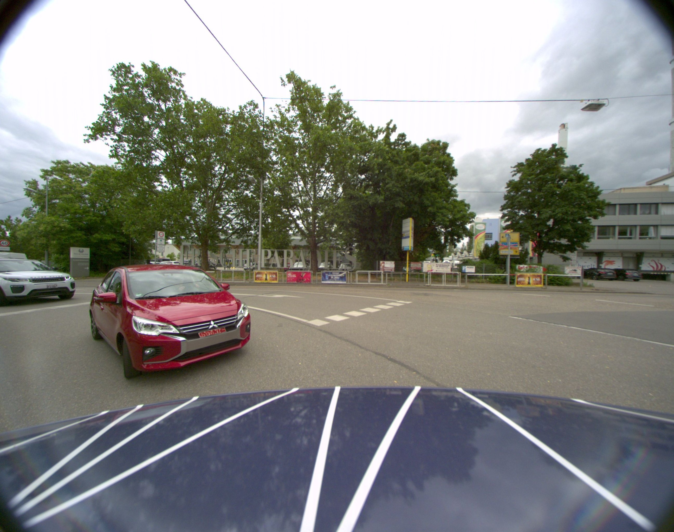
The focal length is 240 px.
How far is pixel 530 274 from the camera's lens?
49.8 feet

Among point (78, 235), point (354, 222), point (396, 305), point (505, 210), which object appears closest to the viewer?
point (396, 305)

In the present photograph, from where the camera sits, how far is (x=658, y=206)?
110 feet

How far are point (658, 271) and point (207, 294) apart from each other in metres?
59.8

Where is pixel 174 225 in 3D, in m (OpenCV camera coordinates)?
(-15.76, -4.13, 22.78)

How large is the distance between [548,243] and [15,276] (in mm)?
32084

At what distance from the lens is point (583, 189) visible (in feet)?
57.9

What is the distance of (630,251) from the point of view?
36245mm

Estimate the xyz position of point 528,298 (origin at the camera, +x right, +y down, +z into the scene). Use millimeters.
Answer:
(9162, 1420, 11394)

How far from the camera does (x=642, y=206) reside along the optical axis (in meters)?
35.5

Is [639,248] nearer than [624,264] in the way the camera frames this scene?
Yes

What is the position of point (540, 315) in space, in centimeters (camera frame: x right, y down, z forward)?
(643, 149, 751)

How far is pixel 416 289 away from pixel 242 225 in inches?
880

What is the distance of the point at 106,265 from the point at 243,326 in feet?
127

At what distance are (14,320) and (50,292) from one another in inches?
93.4

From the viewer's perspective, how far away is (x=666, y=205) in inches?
1317

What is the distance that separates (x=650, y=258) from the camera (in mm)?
36045

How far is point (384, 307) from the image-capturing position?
844cm

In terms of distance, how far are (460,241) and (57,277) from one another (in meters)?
24.7

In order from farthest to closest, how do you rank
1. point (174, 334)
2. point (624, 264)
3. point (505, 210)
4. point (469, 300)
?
1. point (624, 264)
2. point (505, 210)
3. point (469, 300)
4. point (174, 334)

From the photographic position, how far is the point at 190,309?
364cm

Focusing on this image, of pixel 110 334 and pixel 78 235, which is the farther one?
pixel 78 235

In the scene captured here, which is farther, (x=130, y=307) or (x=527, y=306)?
(x=527, y=306)
